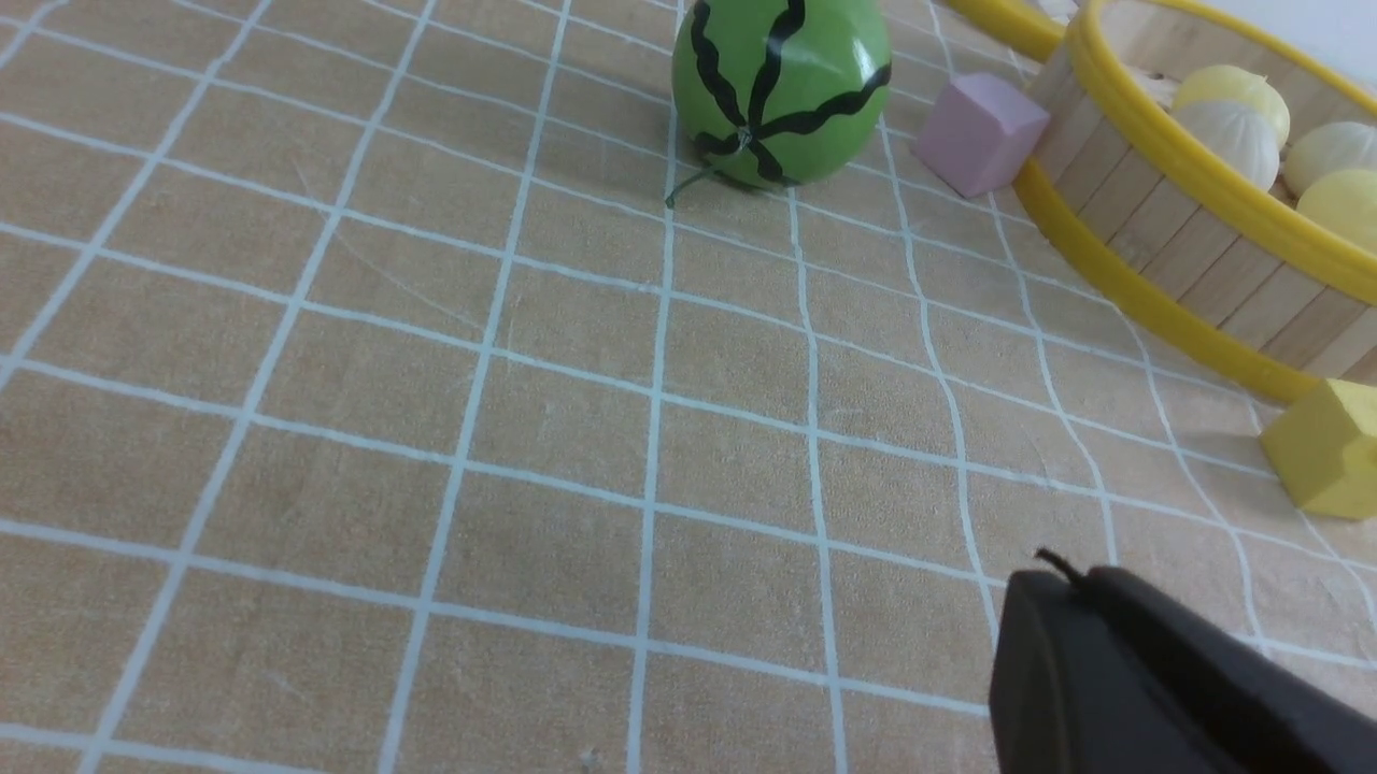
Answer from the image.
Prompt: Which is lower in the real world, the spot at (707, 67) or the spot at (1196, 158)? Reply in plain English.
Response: The one that's lower is the spot at (707, 67).

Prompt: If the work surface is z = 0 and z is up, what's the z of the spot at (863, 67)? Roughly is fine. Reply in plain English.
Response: The spot at (863, 67) is 0.06 metres above the work surface.

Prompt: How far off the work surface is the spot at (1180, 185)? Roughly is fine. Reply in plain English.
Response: Measured up from the work surface, the spot at (1180, 185) is at 0.05 metres.

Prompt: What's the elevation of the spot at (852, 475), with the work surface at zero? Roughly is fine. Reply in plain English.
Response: Relative to the work surface, the height of the spot at (852, 475) is 0.00 metres.

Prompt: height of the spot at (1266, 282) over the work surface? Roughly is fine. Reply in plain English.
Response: The spot at (1266, 282) is 0.04 metres above the work surface.

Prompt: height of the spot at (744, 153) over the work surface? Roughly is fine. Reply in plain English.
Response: Relative to the work surface, the height of the spot at (744, 153) is 0.02 metres.

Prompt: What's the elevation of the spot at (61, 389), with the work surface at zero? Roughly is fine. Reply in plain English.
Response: Measured up from the work surface, the spot at (61, 389) is at 0.00 metres.

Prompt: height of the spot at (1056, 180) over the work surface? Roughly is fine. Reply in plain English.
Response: The spot at (1056, 180) is 0.02 metres above the work surface.

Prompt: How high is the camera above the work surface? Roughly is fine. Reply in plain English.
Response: The lens's height over the work surface is 0.19 metres.

